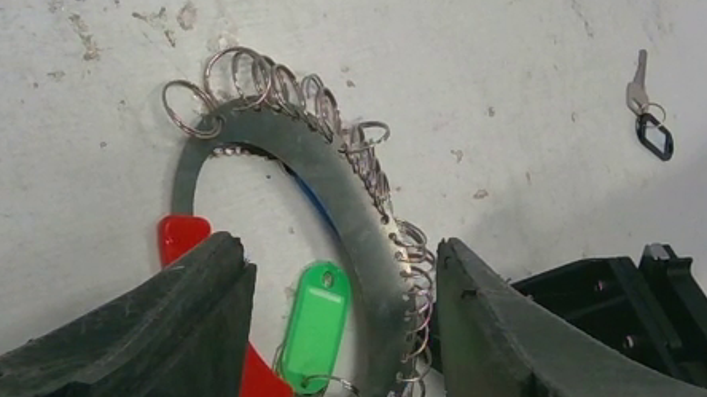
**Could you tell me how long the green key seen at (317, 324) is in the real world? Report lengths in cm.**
5.0 centimetres

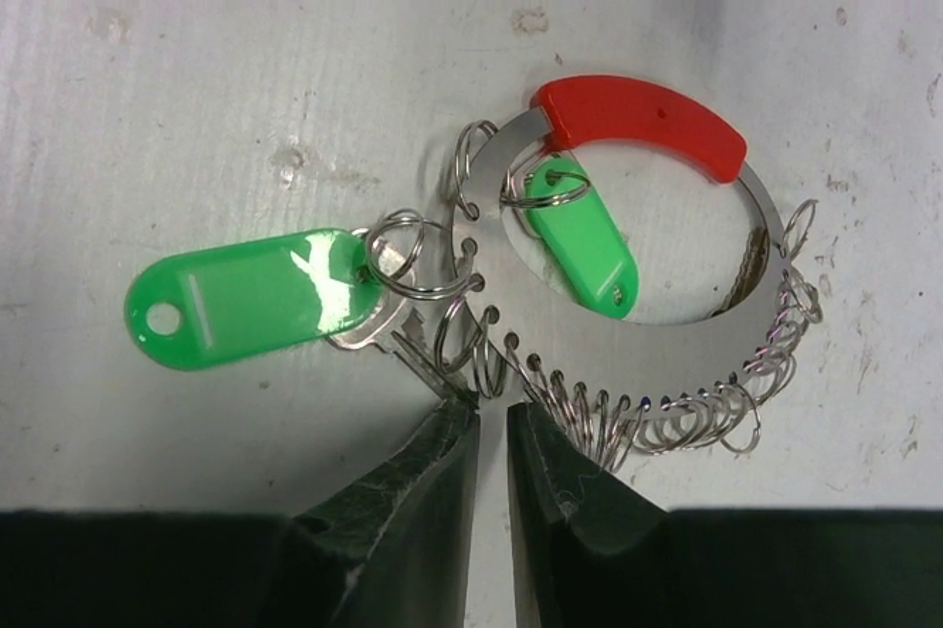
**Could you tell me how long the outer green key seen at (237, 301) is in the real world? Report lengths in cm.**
4.7 centimetres

